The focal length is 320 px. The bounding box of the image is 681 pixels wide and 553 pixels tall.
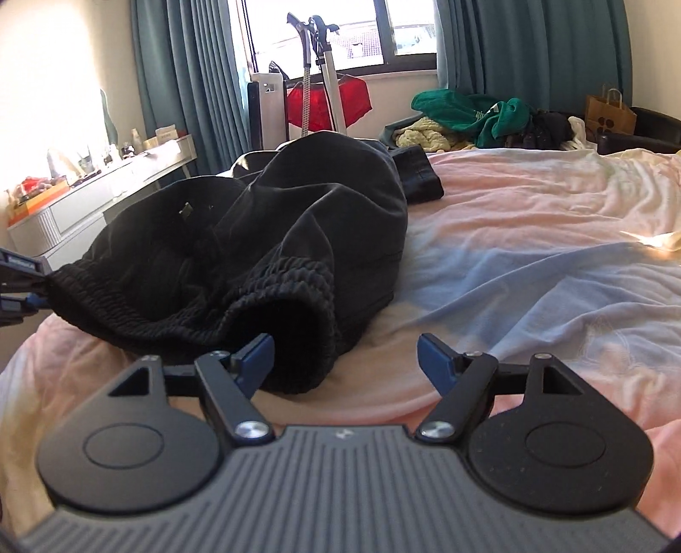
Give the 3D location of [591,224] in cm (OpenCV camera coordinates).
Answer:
(35.5, -5.8, 35.9)

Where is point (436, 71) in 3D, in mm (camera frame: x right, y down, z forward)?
(477, -1021, 1414)

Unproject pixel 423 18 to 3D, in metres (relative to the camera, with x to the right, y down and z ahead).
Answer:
(0.438, -1.409, 1.380)

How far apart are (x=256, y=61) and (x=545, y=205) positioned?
200.7 centimetres

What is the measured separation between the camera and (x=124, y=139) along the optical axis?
4.986 feet

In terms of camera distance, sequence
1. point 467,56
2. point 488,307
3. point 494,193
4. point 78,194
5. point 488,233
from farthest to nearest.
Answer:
point 467,56 → point 78,194 → point 494,193 → point 488,233 → point 488,307

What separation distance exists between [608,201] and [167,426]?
62.0cm

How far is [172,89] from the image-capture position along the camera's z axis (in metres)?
1.59

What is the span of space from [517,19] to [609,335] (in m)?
1.77

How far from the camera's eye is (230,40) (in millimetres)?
1392

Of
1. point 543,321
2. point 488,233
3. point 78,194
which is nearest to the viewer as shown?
point 543,321

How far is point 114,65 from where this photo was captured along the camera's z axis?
129.6 centimetres

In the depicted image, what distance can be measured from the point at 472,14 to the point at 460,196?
1.43m

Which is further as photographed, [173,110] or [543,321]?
[173,110]

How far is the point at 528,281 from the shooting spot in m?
0.27

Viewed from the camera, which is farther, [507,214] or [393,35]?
[393,35]

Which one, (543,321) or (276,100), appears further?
(276,100)

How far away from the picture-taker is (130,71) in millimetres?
1445

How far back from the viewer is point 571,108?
1.31 m

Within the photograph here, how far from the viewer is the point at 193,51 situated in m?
1.45

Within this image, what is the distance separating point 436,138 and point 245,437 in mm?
1471

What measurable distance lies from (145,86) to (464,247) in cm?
225.1

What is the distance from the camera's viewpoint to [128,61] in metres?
1.40
